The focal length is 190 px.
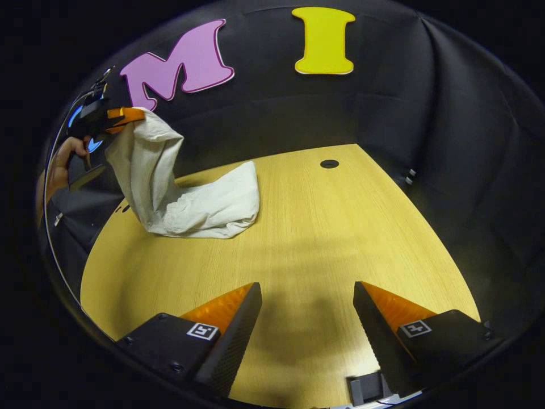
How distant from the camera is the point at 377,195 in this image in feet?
1.177

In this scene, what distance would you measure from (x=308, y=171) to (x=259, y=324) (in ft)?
1.434

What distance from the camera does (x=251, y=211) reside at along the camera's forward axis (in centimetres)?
37.4

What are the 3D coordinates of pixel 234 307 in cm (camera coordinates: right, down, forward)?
(-3.0, 8.0, 10.6)

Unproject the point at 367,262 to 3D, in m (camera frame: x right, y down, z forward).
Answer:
(0.149, 0.106, 0.249)

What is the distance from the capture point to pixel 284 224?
1.217 ft

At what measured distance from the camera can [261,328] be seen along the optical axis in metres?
0.211

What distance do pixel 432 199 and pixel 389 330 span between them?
60.4 cm

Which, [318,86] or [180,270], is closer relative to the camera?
[180,270]

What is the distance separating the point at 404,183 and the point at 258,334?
28.99 inches

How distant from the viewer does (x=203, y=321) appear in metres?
0.085

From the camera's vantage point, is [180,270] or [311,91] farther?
[311,91]

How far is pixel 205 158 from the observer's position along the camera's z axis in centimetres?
61.3

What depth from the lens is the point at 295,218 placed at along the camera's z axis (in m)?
0.374

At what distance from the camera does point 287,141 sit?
22.77 inches

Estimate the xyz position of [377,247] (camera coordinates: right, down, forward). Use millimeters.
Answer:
(176, 84, 262)

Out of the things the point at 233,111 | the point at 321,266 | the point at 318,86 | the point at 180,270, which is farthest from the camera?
the point at 233,111

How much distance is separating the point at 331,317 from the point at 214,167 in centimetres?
64.0

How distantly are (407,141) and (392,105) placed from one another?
0.516 feet

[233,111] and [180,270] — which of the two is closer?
[180,270]

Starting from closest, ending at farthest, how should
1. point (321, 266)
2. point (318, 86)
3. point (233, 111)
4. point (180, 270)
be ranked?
point (321, 266)
point (180, 270)
point (318, 86)
point (233, 111)

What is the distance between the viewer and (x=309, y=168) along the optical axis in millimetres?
514

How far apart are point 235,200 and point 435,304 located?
435 millimetres
